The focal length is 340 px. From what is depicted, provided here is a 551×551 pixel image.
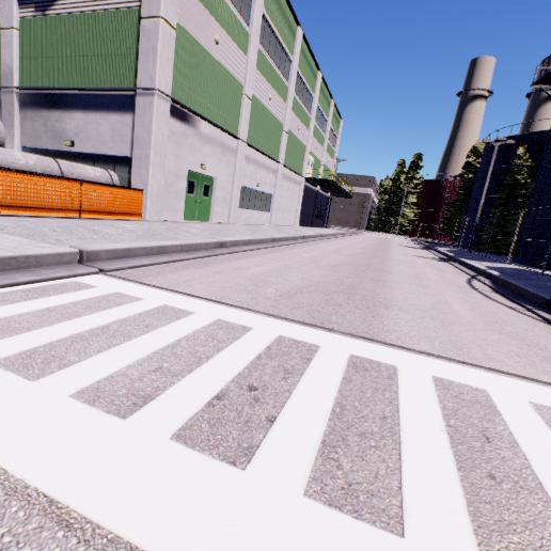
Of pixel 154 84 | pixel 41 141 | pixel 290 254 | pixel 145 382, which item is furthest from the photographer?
pixel 41 141

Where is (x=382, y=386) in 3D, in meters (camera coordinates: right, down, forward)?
(0.83, 0.86, 2.70)

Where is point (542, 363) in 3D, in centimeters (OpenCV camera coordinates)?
(289, 96, 388)

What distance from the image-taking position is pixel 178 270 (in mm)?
5827

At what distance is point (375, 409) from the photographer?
7.63ft

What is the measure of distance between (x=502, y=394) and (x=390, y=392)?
1042 millimetres

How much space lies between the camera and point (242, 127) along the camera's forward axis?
20702mm

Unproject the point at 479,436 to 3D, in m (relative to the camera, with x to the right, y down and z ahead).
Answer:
(1.28, 1.02, 2.22)

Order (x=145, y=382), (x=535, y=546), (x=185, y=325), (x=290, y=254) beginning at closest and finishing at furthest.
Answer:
(x=535, y=546)
(x=145, y=382)
(x=185, y=325)
(x=290, y=254)

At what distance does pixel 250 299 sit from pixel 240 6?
20240 mm

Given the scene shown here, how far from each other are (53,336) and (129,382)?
0.96 meters

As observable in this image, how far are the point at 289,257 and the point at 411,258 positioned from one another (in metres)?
8.52

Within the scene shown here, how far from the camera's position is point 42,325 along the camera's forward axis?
2.77m

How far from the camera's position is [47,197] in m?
10.5

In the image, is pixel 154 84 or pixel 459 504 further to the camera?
pixel 154 84

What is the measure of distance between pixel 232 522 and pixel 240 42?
2247 cm

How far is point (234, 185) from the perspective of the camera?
2117 centimetres

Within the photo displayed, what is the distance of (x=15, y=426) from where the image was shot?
62.4 inches

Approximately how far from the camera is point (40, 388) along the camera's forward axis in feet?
6.29

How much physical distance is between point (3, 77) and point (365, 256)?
18568 millimetres

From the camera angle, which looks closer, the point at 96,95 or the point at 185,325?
the point at 185,325

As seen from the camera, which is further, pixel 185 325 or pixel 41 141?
pixel 41 141

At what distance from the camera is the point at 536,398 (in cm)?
293
